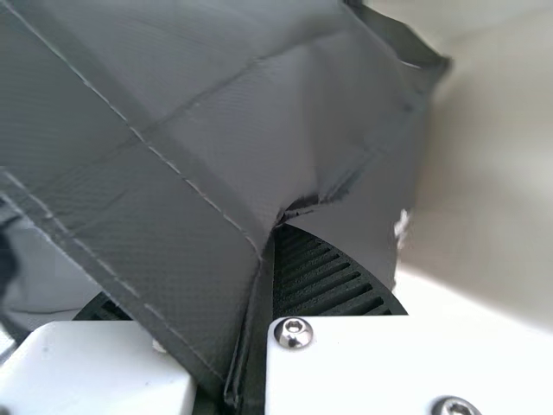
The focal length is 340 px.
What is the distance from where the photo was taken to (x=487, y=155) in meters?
0.306

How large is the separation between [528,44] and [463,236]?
18.2 cm

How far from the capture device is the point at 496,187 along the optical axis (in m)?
0.291

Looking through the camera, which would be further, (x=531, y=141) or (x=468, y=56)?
(x=468, y=56)

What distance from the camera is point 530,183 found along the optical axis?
0.879 ft

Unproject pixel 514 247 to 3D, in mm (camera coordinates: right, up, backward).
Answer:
(187, -32, -264)

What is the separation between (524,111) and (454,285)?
0.161 m

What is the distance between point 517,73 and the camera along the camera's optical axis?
0.998 feet

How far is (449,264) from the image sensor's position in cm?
30.7

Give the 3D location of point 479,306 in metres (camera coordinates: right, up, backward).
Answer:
(0.165, -0.081, -0.274)

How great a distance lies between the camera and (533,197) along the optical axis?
0.863 feet

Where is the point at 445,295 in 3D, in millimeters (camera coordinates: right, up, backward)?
(150, -79, -301)

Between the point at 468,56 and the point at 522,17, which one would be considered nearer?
the point at 522,17

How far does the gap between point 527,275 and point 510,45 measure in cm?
21.6

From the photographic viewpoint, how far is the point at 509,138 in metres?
0.293

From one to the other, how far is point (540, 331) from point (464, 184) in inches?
5.37

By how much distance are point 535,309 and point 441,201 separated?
12.4 centimetres

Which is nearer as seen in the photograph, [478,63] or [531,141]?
[531,141]

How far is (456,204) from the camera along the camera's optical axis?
0.319 m

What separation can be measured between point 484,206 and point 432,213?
5.1 centimetres

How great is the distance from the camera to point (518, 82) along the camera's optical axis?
0.987 ft
